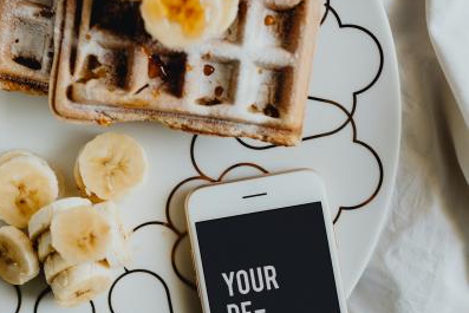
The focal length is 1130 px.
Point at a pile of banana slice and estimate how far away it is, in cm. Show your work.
Pixel: (64, 221)
Edge pixels: (8, 282), (131, 137)
Span in the image = √((131 - 8)² + (282 - 137)²) = 190 px
Physical span ≈ 9.0 cm
Distance from the camera = focal length × physical span / span in the image = 1130 × 9.0 / 190 = 53.5 cm
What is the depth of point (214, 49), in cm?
50.5
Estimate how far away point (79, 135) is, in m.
0.548
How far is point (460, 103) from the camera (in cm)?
55.2
